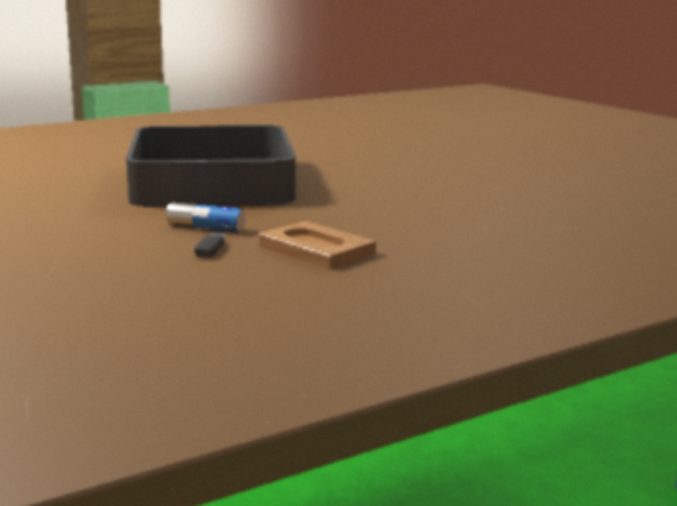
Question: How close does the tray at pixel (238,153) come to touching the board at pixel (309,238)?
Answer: Roughly 10 cm

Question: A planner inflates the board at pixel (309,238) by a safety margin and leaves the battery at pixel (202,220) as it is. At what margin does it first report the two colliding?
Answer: Roughly 4 cm

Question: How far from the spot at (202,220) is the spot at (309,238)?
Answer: Roughly 10 cm

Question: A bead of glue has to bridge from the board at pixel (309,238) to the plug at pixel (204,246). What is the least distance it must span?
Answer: Roughly 3 cm

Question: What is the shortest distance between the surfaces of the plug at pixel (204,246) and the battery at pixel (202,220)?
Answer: Roughly 2 cm

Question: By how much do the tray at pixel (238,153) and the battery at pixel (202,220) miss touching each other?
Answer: Roughly 5 cm

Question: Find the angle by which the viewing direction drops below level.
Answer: Roughly 18 degrees

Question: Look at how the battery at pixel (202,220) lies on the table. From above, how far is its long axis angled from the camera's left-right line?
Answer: Roughly 16 degrees

